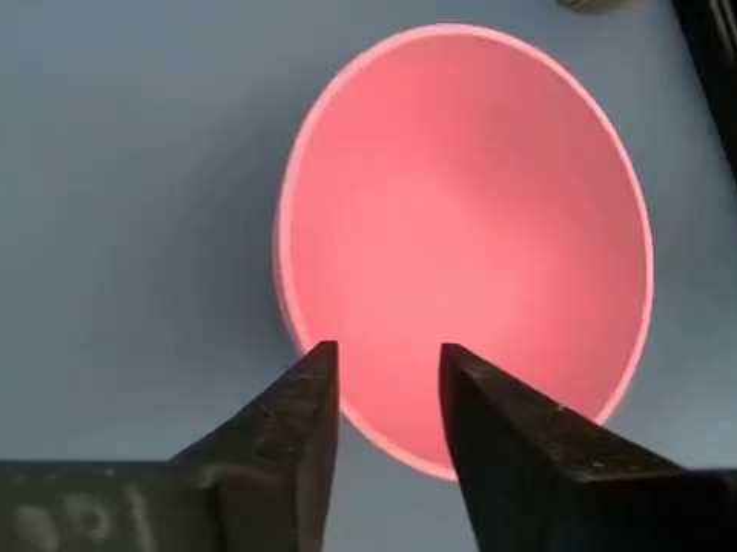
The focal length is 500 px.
Looking through the camera, pixel (525, 164) is about 24.0 centimeters away.
Comparing how far pixel (559, 407) and pixel (472, 272) are from the camera, the farther is pixel (472, 272).
The distance from the camera to pixel (313, 42) exceeds that to pixel (498, 476) by 17.6 centimeters.
From the lens, pixel (510, 163) is about 24.1 centimeters away.
The distance of pixel (472, 272) from pixel (525, 164) is about 5.7 centimeters.
